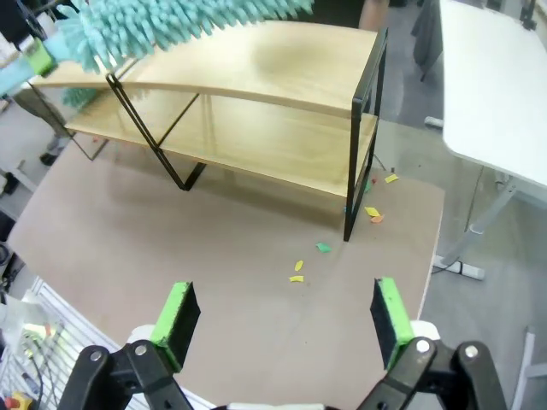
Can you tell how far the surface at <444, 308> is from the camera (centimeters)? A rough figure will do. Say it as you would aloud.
One hundred twenty-eight centimetres.
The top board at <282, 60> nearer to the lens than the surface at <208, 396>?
Yep.
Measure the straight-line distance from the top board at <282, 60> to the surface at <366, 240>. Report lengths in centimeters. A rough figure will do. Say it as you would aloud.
Thirty-nine centimetres.
